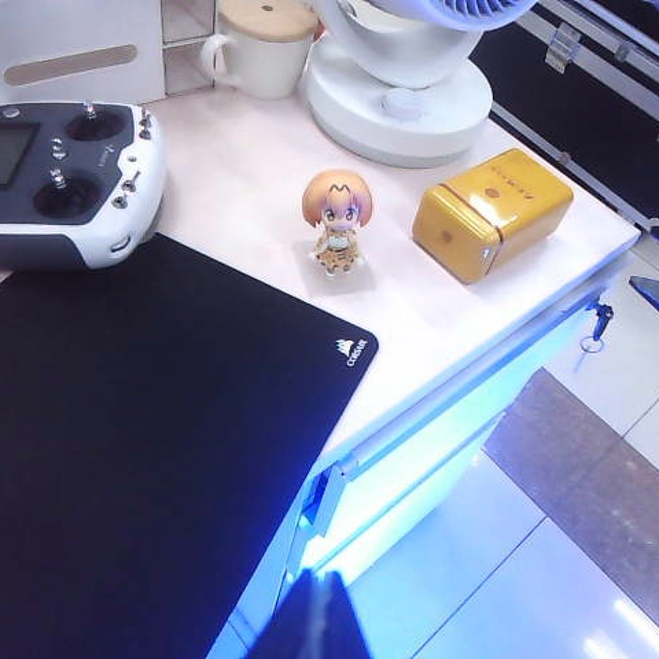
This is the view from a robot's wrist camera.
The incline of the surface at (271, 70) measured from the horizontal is 80 deg.
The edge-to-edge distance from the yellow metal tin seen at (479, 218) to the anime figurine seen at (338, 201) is 7.5 cm.
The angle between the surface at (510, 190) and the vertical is 89 deg.
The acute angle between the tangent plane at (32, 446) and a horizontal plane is 1 deg.
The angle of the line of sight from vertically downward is 39 deg.
